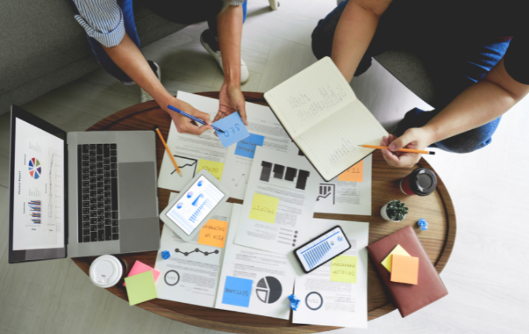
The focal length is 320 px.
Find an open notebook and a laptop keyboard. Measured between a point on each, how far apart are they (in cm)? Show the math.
Open notebook: at (324, 118), depth ~ 80.3 cm
Laptop keyboard: at (98, 192), depth ~ 84.6 cm
Gap in the image plane ~ 62.4 cm
Depth gap = 84.6 - 80.3 = 4.3 cm
Total distance = sqrt(gap in the image plane**2 + depth gap**2) = sqrt(62.4**2 + 4.3**2) = 62.5 cm
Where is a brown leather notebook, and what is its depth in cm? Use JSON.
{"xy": [425, 276], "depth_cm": 80.4}
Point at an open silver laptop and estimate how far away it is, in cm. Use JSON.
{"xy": [80, 192], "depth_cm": 84.0}
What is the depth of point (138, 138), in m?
0.878
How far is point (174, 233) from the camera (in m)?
0.837
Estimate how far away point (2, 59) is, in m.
1.009
